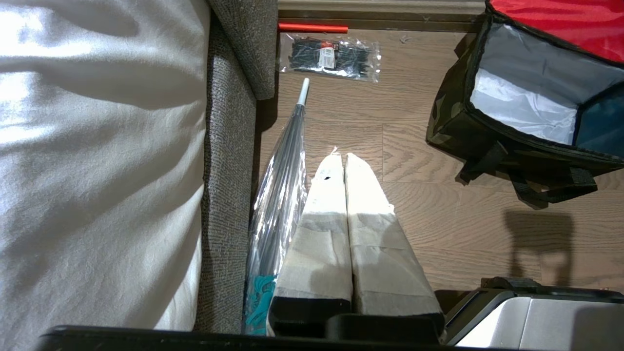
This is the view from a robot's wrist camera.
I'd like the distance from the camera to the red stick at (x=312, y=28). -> 70.7 centimetres
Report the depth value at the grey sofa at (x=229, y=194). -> 39.6 centimetres
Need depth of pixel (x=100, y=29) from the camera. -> 18.1 centimetres
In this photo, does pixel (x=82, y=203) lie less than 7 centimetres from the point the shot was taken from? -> No
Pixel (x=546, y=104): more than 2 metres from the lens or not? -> No
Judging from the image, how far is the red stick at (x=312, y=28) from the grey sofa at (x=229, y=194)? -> 48.8 centimetres
